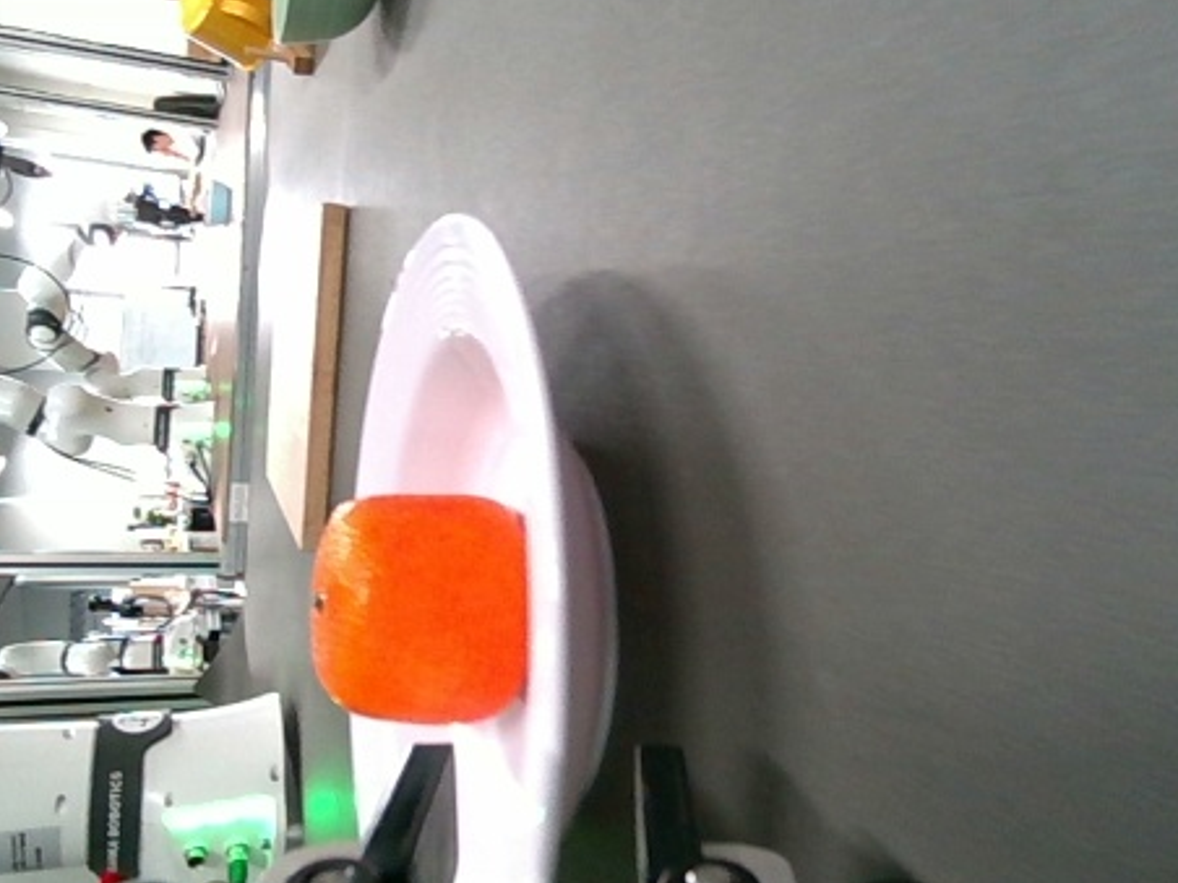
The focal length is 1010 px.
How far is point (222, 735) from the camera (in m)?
0.796
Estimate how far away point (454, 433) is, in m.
0.318
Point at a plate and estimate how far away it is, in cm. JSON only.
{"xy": [459, 420], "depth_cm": 31.3}
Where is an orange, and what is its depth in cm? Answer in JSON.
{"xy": [418, 576], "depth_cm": 26.0}
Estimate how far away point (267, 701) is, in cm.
83.8
